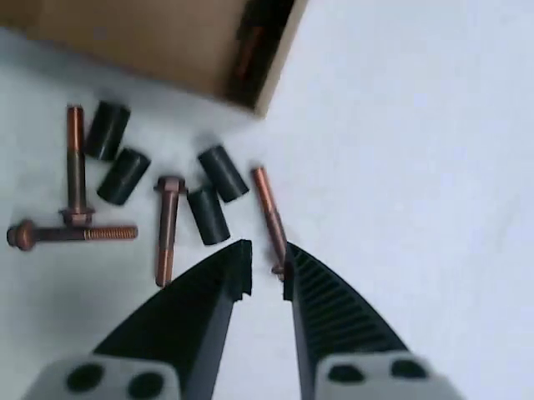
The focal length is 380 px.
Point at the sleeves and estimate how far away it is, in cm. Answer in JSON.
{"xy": [208, 214], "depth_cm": 22.0}
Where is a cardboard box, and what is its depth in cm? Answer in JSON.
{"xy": [125, 41], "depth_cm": 21.7}
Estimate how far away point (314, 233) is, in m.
0.237
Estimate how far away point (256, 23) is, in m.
0.211
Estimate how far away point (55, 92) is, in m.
0.224
